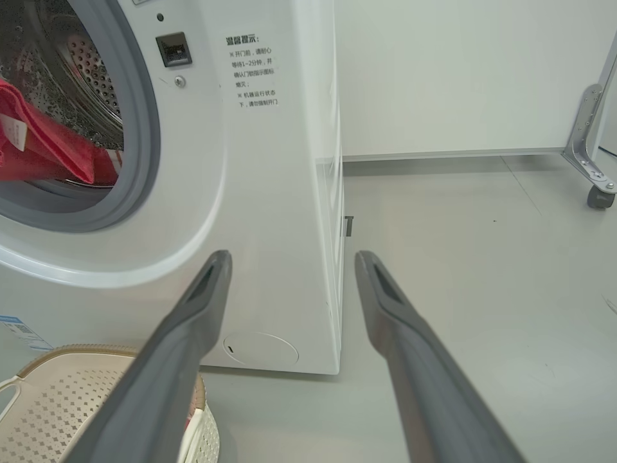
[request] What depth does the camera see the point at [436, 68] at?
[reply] 71.0 cm.
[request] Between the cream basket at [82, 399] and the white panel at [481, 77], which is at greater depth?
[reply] The white panel.
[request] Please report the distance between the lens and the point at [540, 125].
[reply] 76.9 cm.
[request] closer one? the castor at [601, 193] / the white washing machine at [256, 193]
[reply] The white washing machine.
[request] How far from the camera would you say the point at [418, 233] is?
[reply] 72.2 cm.
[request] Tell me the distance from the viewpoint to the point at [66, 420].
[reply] 40.6 cm.
